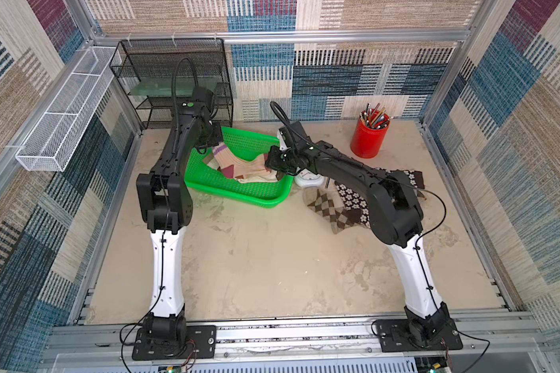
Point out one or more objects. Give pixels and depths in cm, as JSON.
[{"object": "red pencil cup", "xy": [368, 134], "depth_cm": 101.0}]
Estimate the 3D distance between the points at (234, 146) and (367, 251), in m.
0.573
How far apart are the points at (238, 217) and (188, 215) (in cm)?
32.4
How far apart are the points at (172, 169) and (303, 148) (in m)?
0.349
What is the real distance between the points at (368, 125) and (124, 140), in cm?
92.3
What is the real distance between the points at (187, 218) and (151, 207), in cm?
7.9
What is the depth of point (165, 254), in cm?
63.4
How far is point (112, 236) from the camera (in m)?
0.938
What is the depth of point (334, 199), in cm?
100.6
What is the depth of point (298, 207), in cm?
99.3
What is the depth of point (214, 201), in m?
1.006
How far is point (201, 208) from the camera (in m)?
0.996
